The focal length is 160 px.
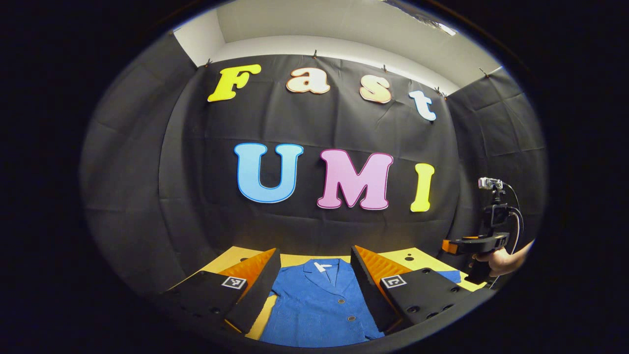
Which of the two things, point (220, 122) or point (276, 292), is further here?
point (220, 122)

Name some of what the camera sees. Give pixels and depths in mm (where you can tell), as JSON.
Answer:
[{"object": "blue button-up jacket", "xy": [319, 304]}, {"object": "yellow table", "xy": [231, 254], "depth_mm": 611}]

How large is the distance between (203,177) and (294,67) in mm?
843

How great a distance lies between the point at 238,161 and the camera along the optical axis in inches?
26.66

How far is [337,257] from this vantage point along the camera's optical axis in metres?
0.706

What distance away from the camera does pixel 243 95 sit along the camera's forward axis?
65.1 centimetres

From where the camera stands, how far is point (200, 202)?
0.698m

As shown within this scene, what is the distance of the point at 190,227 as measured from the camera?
0.619 m

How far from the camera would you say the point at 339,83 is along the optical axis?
2.137 ft

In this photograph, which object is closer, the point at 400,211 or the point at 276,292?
the point at 276,292

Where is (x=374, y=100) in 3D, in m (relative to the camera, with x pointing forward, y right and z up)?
(0.661, 0.303, 0.476)

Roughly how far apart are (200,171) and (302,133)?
59.3 centimetres

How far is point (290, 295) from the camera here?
369 millimetres

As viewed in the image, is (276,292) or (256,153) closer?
(276,292)

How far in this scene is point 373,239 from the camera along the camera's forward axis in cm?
72.7

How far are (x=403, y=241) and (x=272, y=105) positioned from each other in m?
1.078

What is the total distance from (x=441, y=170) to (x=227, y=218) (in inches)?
48.75

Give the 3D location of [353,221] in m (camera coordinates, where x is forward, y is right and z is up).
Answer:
(0.712, 0.185, -0.211)
